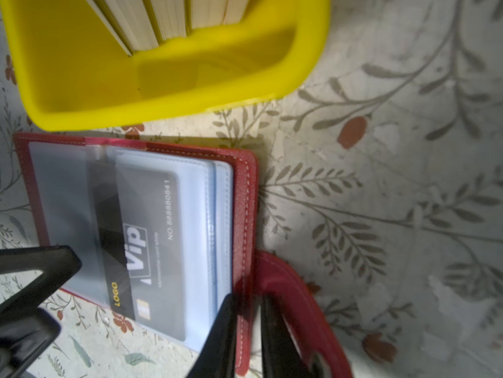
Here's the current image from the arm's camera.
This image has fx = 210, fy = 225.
(1) The strap at (x=295, y=294), relative to the gripper: left side or right side?
Solution: right
(2) Determine how far the end effector tips are from the red cover at (x=245, y=202). (in mm) Roughly is fine.
Solution: approx. 45 mm
(3) How far above or below the gripper's pointing line does the strap at (x=295, y=294) sit in the in-hand camera in mm? Roughly is fine.
Solution: up: 13 mm
